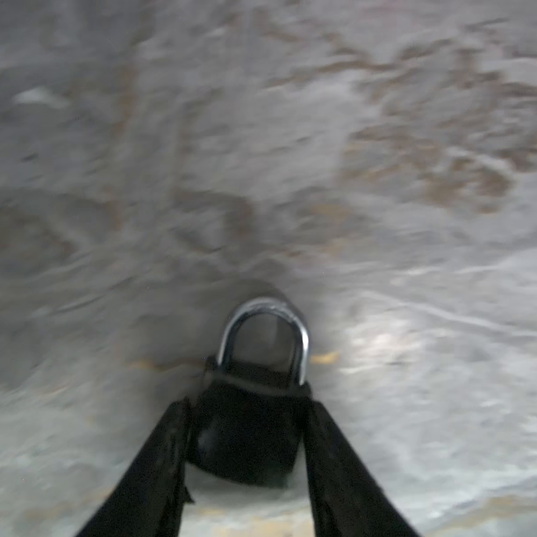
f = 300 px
Find a silver shackle and give the pixel.
(303, 347)
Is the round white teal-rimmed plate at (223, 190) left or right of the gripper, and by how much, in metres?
I don't see the round white teal-rimmed plate anywhere in the frame.
